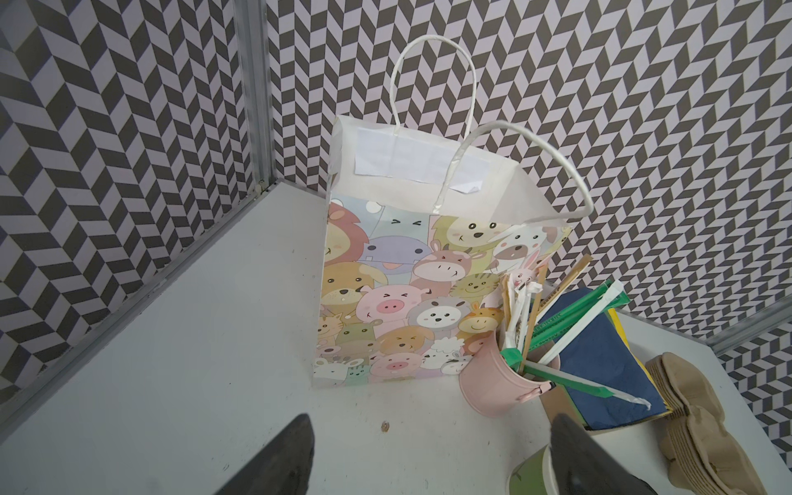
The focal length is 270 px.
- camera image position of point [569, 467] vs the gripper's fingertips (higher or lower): Lower
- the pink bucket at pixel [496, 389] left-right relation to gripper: Right
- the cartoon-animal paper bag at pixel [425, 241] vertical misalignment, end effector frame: Up 0.3 inches
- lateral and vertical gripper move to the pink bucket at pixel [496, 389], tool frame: Right 3.7 inches, then down 7.7 inches
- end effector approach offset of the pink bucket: 7.2 inches
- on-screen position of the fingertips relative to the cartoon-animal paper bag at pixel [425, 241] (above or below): Below
